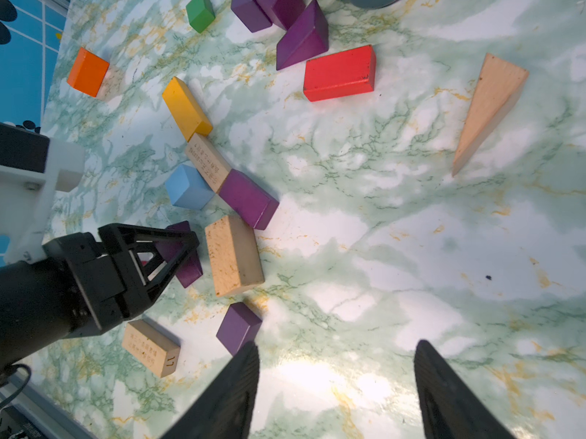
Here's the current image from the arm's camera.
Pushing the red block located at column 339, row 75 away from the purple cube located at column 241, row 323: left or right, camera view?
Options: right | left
right
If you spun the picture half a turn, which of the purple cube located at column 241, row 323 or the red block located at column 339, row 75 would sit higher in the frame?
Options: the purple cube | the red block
the purple cube
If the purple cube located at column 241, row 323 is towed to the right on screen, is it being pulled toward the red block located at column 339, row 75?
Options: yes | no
yes
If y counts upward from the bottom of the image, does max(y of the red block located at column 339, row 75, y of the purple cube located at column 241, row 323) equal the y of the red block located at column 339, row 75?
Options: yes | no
yes
